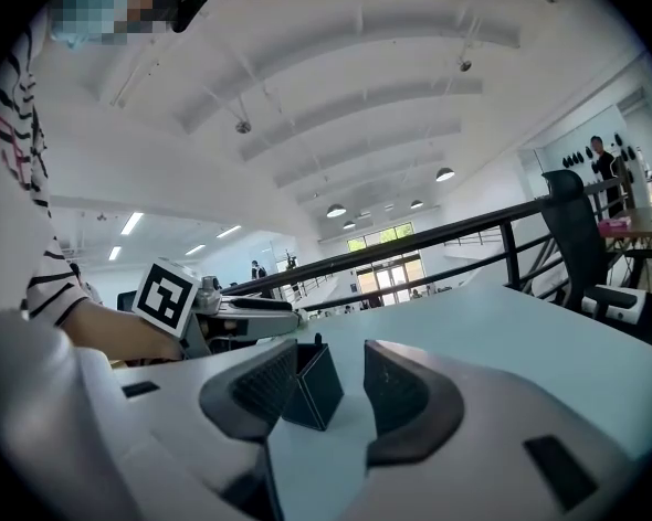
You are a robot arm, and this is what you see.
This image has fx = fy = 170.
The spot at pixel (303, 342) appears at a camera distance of 0.58 meters.
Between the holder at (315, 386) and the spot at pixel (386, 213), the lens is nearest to the holder at (315, 386).
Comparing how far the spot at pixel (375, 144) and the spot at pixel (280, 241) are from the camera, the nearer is the spot at pixel (375, 144).
